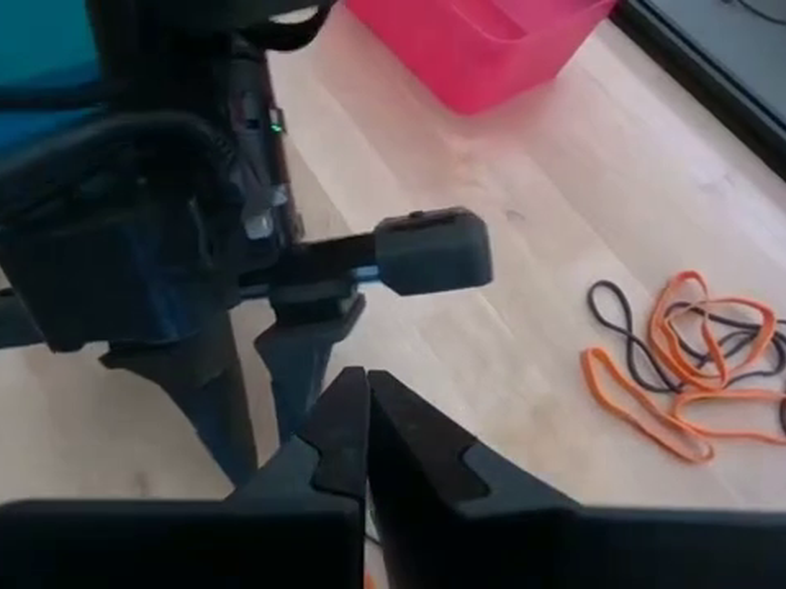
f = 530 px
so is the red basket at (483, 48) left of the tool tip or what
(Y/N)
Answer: N
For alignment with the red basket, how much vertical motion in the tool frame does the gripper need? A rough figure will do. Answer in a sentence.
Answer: Nudge it 0.08 m up.
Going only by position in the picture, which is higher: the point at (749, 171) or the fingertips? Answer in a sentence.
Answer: In the picture, the point at (749, 171) appears higher than the fingertips.
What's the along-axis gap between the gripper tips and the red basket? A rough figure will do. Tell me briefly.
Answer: Around 0.25 m to go.
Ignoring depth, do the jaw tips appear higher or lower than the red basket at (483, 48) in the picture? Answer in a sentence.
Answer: In the picture, the jaw tips appear lower than the red basket at (483, 48).
